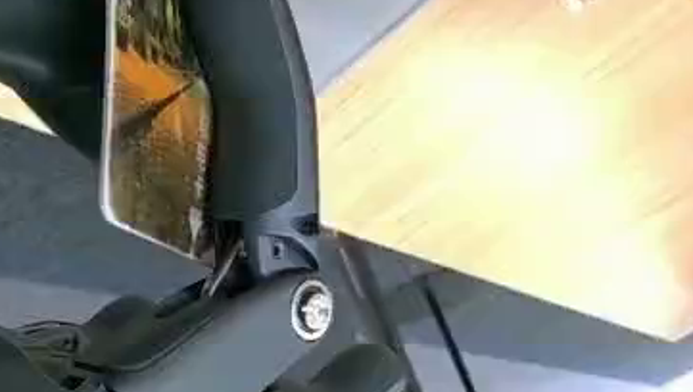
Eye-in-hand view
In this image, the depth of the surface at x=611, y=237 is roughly 0.44 m.
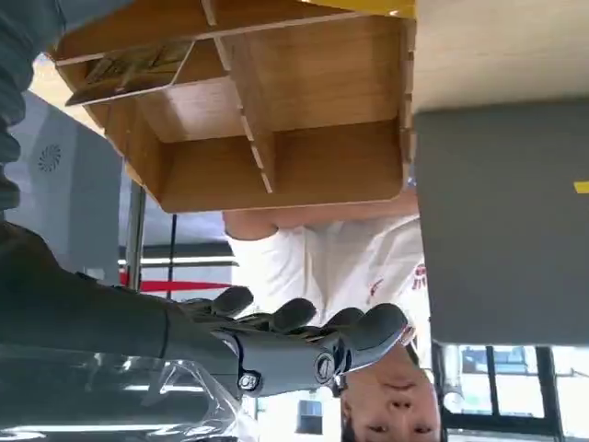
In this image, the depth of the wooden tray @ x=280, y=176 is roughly 0.31 m.
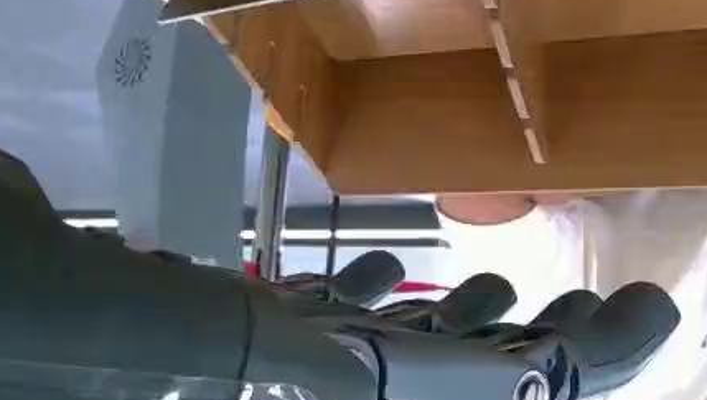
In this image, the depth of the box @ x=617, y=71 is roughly 0.26 m.
